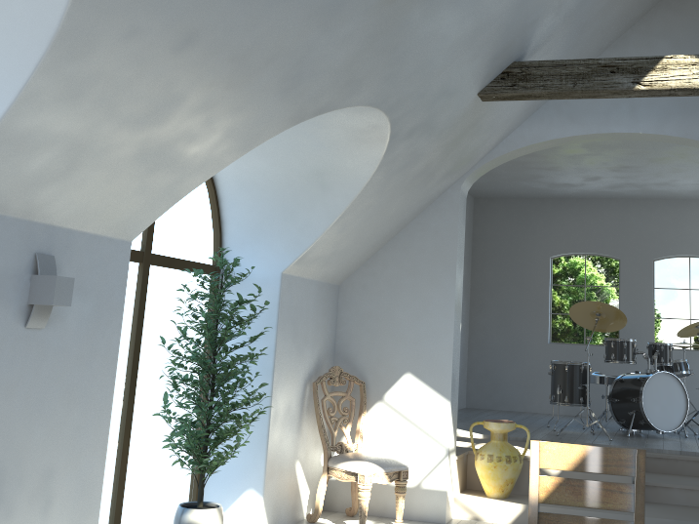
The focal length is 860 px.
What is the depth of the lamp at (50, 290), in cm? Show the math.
Endpoints: (50, 254), (43, 328)
True span ~ 32.6 cm
Apparent span = sqrt((50 - 43)**2 + (328 - 254)**2) = 74 px
Depth = focal length * true span / apparent span = 860 * 32.6 / 74 = 378.9 cm
